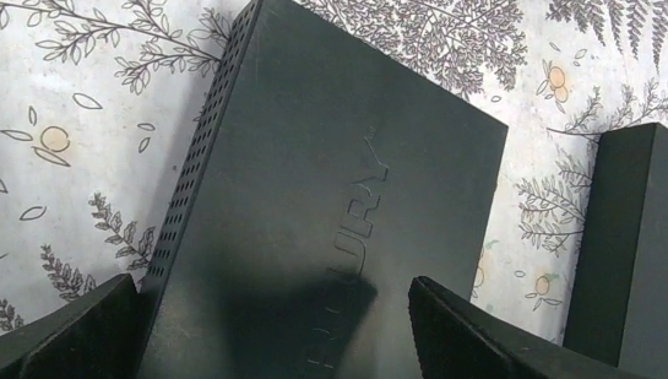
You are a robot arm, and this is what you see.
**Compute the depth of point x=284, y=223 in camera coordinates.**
0.141 metres

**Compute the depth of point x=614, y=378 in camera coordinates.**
0.080 metres

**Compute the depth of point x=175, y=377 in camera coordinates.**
0.123 metres

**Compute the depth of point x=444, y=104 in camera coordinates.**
0.173 metres

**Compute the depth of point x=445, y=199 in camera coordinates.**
0.169 metres

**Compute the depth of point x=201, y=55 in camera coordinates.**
0.165 metres

